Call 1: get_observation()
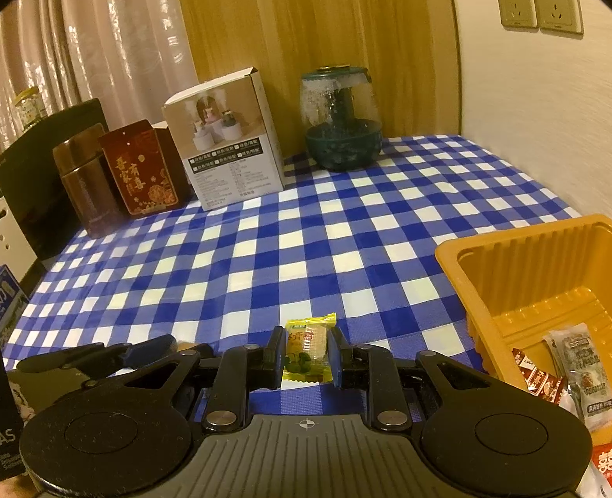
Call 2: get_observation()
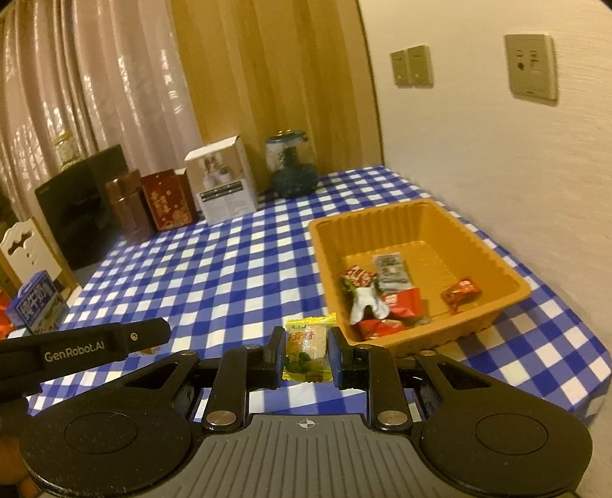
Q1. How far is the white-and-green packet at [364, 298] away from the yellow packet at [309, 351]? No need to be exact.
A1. Approximately 8 inches

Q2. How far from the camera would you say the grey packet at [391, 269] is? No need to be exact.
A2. Approximately 15 inches

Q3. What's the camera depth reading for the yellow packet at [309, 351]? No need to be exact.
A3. Approximately 5 inches

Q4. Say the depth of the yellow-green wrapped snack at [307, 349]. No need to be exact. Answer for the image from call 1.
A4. Approximately 5 inches

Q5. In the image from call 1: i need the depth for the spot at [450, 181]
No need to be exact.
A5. Approximately 15 inches

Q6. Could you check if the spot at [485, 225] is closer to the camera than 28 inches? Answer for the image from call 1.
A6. Yep

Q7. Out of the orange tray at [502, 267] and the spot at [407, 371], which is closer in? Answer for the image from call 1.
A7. The spot at [407, 371]

